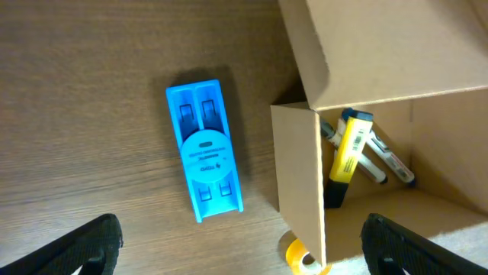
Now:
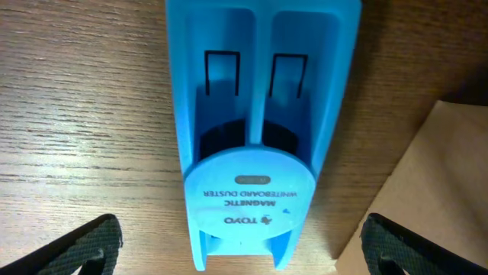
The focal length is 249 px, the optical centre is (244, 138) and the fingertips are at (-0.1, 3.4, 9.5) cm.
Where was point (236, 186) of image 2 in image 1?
[200, 149]
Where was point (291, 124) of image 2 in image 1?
[215, 125]
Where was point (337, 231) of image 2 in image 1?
[268, 187]
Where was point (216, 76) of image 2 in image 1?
[184, 113]
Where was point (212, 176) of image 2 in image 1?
[190, 146]
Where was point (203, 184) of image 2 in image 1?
[188, 151]
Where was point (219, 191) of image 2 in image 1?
[195, 153]
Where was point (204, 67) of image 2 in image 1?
[180, 111]
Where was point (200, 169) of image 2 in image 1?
[185, 143]
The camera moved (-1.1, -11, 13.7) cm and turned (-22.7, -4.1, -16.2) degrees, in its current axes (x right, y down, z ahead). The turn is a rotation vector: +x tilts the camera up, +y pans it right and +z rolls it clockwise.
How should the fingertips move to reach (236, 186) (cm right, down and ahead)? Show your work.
Same point in image 1: (200, 149)
Lens distortion: small
With the camera's turn undone = (200, 149) rotated by (22.7, 4.1, 16.2) degrees = (229, 37)
Parallax in y = 37 - 186 = -149 px
Pixels from centre = 37 - 138 = -101 px
Depth = (focal length * move down - pixels from centre * move ahead) / parallax = (249 * (-11) - (-101) * 13.7) / (-149) = (-2739 - (-1383.7)) / (-149) = -1355.3 / (-149) = 9.1 cm
Right of the camera = (x - centre x) * depth / focal length = (236 - 244) * 9.1 / 249 = -0.3 cm
Down from the camera = (y - centre y) * depth / focal length = (186 - 138) * 9.1 / 249 = 1.8 cm
From the fingertips = (right, down, depth) - fingertips = (-0.3, 1.8, 9.1) - (-0.1, 3.4, 9.5) = (-0.2, -1.6, -0.4) cm
Is that point where the fingertips would close? maybe
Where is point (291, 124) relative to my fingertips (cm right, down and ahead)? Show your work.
Same point in image 1: (215, 125)
Lens distortion: small
With the camera's turn undone = (215, 125) rotated by (22.7, 4.1, 16.2) degrees = (251, 14)
Parallax in y = 14 - 124 = -110 px
Pixels from centre = 14 - 138 = -124 px
Depth = (focal length * move down - pixels from centre * move ahead) / parallax = (249 * (-11) - (-124) * 13.7) / (-110) = (-2739 - (-1698.8)) / (-110) = -1040.2 / (-110) = 9.5 cm
Right of the camera = (x - centre x) * depth / focal length = (291 - 244) * 9.5 / 249 = 1.8 cm
Down from the camera = (y - centre y) * depth / focal length = (124 - 138) * 9.5 / 249 = -0.5 cm
From the fingertips = (right, down, depth) - fingertips = (1.8, -0.5, 9.5) - (-0.1, 3.4, 9.5) = (1.9, -3.9, 0.0) cm
Is that point where the fingertips would close? no
